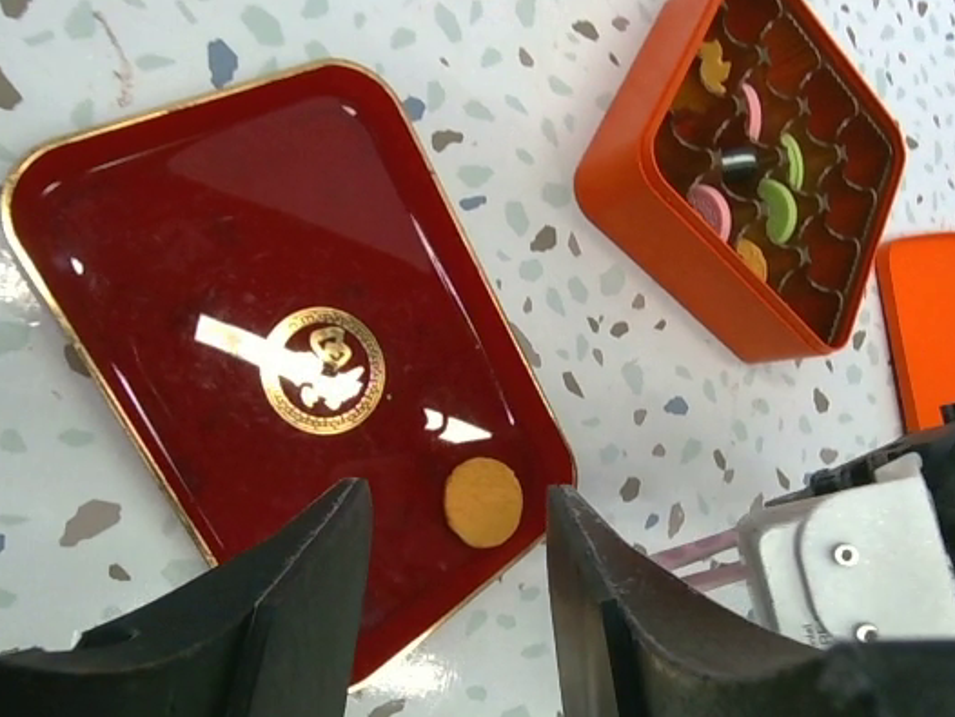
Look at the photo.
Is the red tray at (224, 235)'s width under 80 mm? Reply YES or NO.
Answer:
NO
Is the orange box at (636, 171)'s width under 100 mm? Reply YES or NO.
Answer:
NO
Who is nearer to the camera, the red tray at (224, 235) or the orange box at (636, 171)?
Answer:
the red tray
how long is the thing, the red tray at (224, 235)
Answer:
240 mm
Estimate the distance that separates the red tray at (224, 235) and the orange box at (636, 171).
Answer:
198 mm
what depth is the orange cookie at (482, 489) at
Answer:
338 mm
